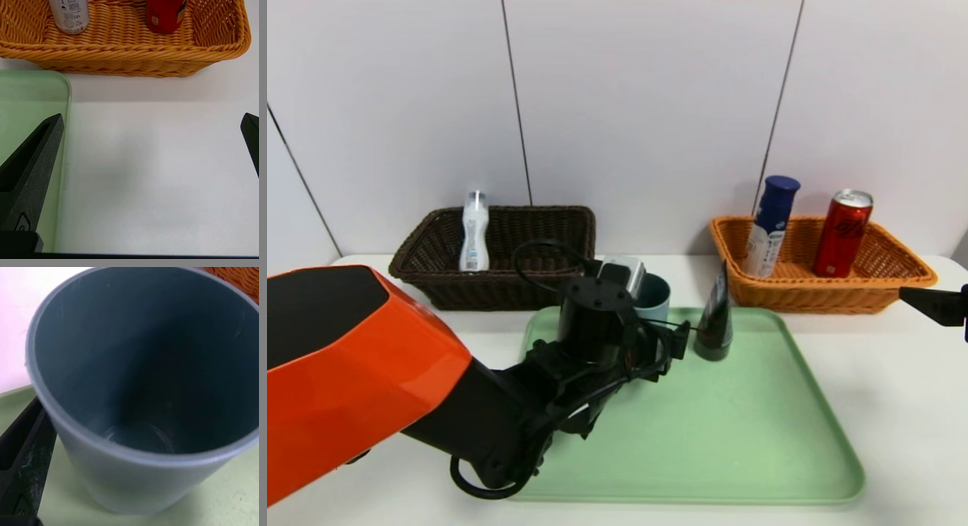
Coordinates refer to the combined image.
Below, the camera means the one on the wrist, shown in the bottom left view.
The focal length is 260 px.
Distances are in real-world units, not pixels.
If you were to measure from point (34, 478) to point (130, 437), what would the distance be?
0.249ft

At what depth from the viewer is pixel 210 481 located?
0.159 m

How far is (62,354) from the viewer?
0.090m

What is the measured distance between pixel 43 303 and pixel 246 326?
6.7 centimetres

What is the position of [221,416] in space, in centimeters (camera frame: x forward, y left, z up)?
(11.0, -3.9, -0.9)

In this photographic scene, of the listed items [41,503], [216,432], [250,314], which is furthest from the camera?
[41,503]

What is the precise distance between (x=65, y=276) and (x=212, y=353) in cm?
20.8

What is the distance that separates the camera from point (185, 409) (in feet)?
0.442

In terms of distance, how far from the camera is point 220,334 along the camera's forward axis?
0.101 meters

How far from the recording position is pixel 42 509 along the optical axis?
0.145 meters

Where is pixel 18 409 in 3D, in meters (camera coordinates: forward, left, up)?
(0.176, 0.073, -0.009)

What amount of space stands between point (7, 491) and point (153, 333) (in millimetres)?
82

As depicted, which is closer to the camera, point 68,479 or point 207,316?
point 207,316

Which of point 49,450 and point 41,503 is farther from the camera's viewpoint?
point 41,503

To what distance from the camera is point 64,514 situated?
0.145 metres

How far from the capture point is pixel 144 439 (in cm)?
15.7

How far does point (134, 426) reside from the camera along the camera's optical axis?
0.521 feet
